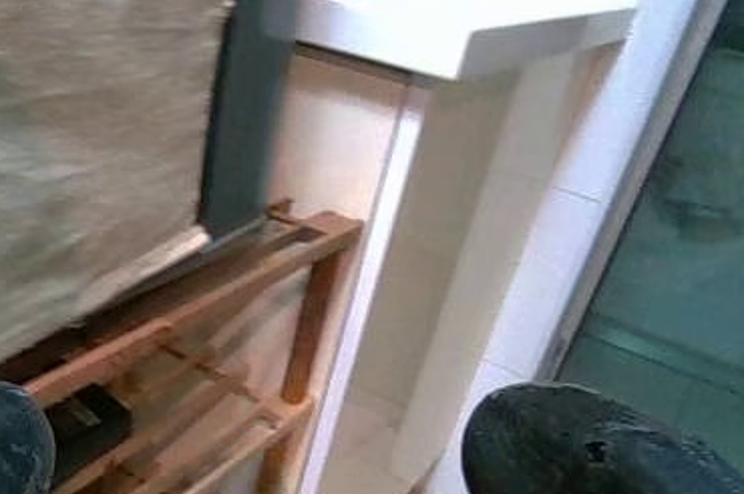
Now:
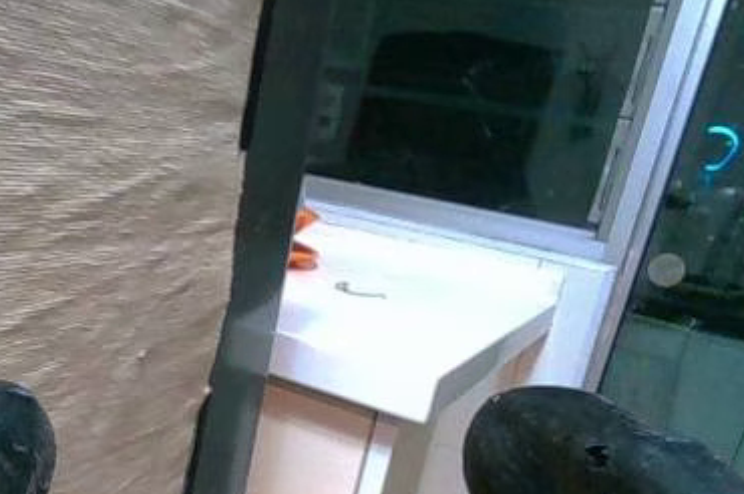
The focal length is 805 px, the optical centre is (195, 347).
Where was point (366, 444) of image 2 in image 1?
[398, 112]
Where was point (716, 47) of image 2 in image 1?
out of view
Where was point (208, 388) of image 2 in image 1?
[230, 2]
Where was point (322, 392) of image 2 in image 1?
[360, 59]
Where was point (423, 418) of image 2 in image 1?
[454, 75]
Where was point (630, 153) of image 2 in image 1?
out of view
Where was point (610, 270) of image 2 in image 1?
out of view
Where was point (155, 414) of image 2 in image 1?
[176, 10]
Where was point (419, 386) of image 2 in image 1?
[455, 42]
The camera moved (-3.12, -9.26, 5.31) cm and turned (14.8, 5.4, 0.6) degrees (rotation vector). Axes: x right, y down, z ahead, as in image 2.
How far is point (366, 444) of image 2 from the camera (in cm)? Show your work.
Match in image 1: (398, 112)
Lens distortion: small
Without the rotation = (398, 112) rotated by (-14.8, -5.4, -0.6) degrees = (311, 327)
Parallax in y = 327 − 444 = -117 px
Pixels from centre = 327 − 347 = -20 px
Depth = (focal length × move down − pixels from centre × move ahead) ÷ parallax = (805 × (-9.26) − (-20) × 5.31) ÷ (-117) = (-7454.3 − (-106.2)) ÷ (-117) = -7348.1 ÷ (-117) = 62.8 cm
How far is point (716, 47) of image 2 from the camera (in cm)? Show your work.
Match in image 1: out of view, so can't triangulate
Depth by eye ≈ 109.3 cm
